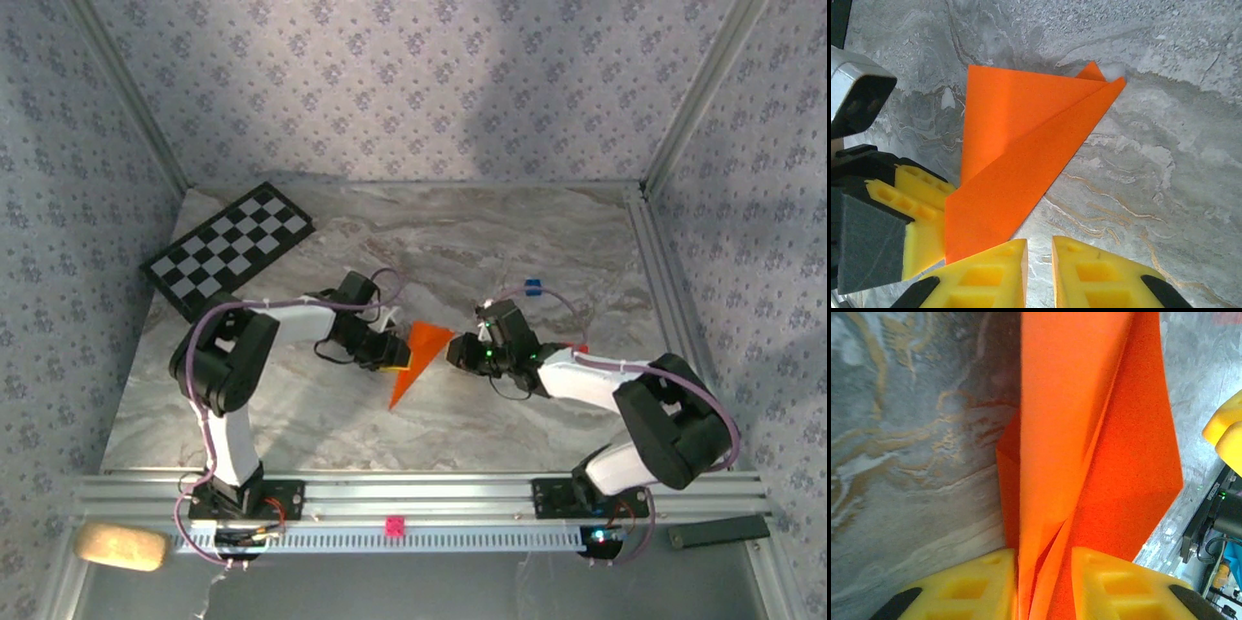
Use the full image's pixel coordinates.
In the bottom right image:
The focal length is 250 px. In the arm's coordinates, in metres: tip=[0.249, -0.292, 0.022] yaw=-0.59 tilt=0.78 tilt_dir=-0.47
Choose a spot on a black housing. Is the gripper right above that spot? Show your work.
Black housing: at (1214, 495)
Where the gripper would land: (1034, 554)
Error right in the image ~ 0.372 m
Error up in the image ~ -0.112 m (measured in the arm's xy plane; from this camera angle, the point appears above the landing spot)
Image right, in the arm's axes = (cos(yaw), sin(yaw)) = (cos(-0.59), sin(-0.59)) = (0.831, -0.556)
Image up, in the arm's axes = (-sin(yaw), cos(yaw)) = (0.556, 0.831)
Move = error right * image right + error up * image up = 0.372 * (0.831, -0.556) + (-0.112) * (0.556, 0.831) = (0.247, -0.300) m
New position = tip + move = (0.249, -0.292) + (0.247, -0.300) = (0.496, -0.592) m
Distance to move = sqrt(0.247**2 + (-0.300)**2) = 0.389 m
Lined up (within 0.02 m)? 0.389 >= 0.02, so no
